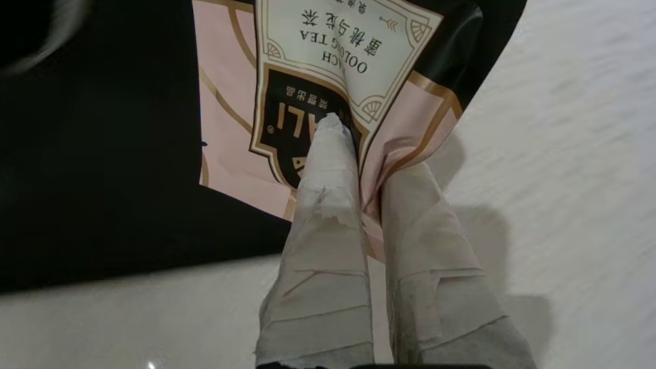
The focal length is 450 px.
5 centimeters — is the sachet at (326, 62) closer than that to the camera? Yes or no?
No.

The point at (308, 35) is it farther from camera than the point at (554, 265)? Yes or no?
No.

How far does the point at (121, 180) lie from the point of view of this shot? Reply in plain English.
The range from the camera to the point at (121, 180) is 26.1 centimeters.

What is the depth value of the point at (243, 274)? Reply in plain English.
By my estimate, the point at (243, 274) is 24.7 centimeters from the camera.

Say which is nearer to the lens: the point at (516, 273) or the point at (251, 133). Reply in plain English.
Comparing the point at (516, 273) with the point at (251, 133), the nearer to the camera is the point at (251, 133).

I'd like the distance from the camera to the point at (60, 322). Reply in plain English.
The distance from the camera to the point at (60, 322) is 31.6 centimeters.

